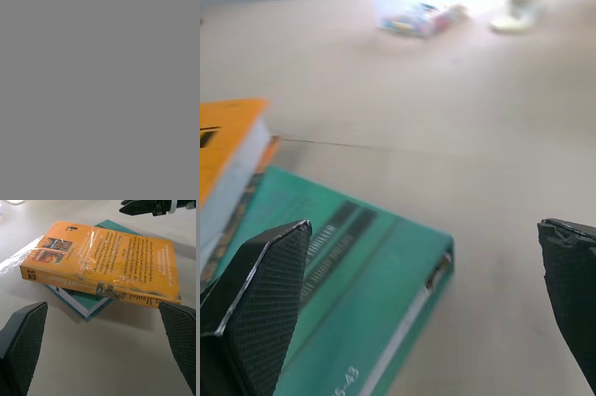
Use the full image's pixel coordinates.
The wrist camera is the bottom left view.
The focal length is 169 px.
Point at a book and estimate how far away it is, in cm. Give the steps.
Pixel: (99, 259)
Edge pixels: (34, 248), (178, 277)
Size in the image = sqrt((178 - 34)^2 + (277 - 248)^2) = 147 px
True size ≈ 23.1 cm
Distance from the camera = focal length * true size / size in the image = 169 * 23.1 / 147 = 26.6 cm
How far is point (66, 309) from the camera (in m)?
0.255
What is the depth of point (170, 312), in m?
0.090
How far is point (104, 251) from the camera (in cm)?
28.2
